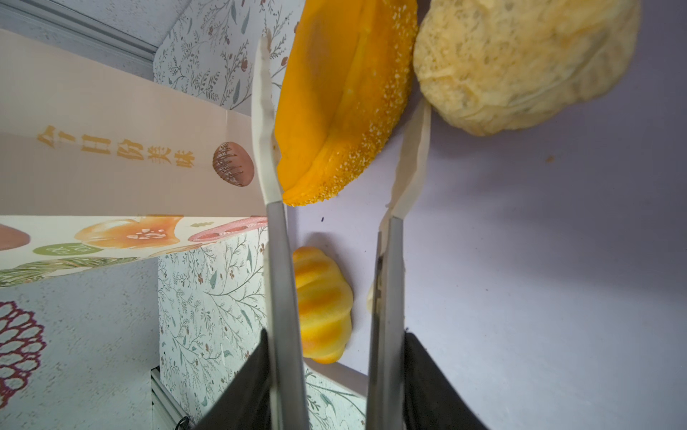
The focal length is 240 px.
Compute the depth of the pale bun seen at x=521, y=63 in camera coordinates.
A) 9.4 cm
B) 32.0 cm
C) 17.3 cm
A
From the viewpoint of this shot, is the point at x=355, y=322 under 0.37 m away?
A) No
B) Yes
B
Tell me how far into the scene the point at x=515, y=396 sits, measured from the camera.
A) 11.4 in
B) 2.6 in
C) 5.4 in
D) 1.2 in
C
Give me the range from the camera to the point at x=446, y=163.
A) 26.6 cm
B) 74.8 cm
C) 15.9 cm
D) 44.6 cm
C
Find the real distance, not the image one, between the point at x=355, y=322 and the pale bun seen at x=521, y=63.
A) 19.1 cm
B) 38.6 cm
A
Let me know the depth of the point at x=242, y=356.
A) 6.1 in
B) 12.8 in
B
